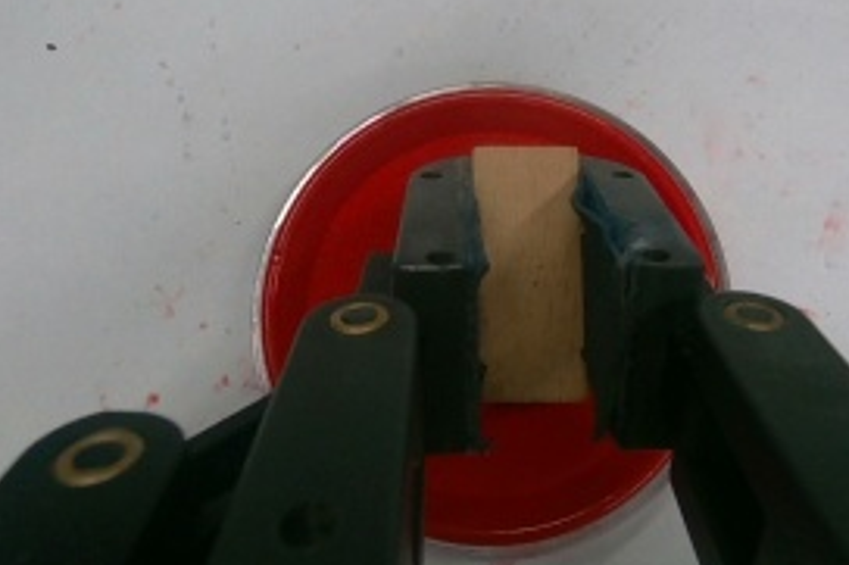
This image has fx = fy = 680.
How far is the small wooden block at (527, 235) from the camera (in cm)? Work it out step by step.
Real span: about 3.8 cm
Edge pixels: (525, 146), (532, 399)
Apparent span = sqrt((532 - 525)^2 + (399 - 146)^2) = 253 px
Distance = focal length * real span / apparent span = 680 * 3.8 / 253 = 10.2 cm
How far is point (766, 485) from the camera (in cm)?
6.1
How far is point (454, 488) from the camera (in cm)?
10.6
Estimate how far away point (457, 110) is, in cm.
11.7
